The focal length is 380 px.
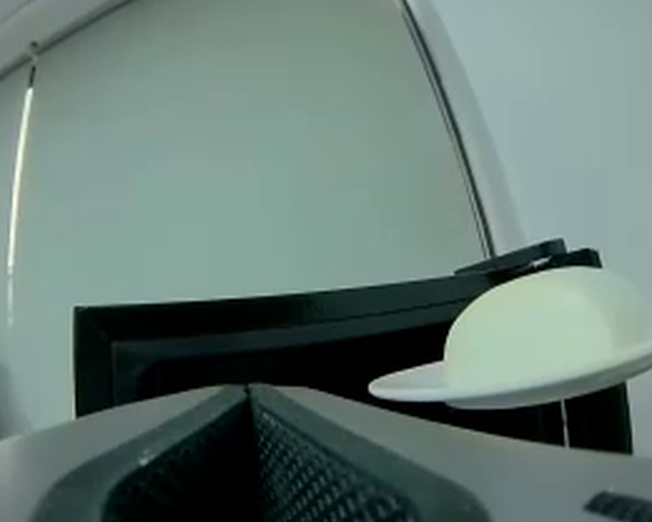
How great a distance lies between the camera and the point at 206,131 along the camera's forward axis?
4.257 ft

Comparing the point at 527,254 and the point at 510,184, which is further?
the point at 510,184

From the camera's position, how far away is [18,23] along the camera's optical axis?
138.0cm

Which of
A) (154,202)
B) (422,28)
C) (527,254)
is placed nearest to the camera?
(527,254)

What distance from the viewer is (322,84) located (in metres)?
1.233

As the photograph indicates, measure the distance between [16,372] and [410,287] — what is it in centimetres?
176.6

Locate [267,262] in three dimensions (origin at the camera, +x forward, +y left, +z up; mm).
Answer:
(1175, 181, -6)

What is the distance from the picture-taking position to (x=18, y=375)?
1304mm

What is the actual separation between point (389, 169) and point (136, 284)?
3.126 ft

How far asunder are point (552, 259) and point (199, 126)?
1274mm

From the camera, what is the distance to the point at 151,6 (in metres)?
1.495

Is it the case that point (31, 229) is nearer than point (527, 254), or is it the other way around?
point (527, 254)

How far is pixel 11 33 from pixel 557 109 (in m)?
2.542

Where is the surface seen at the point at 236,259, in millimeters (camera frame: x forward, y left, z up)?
(1196, 282, 0)

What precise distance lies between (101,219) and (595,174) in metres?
1.596

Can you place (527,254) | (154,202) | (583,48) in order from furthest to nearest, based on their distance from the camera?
1. (154,202)
2. (583,48)
3. (527,254)

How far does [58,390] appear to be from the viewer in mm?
1253

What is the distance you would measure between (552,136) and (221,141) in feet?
3.370

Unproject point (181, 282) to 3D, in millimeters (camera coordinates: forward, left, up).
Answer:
(1222, 480, -82)

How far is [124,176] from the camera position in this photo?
1.342m

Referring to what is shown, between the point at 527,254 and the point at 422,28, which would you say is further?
the point at 422,28

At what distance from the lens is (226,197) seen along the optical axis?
1.241 meters

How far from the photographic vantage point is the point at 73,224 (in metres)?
1.360
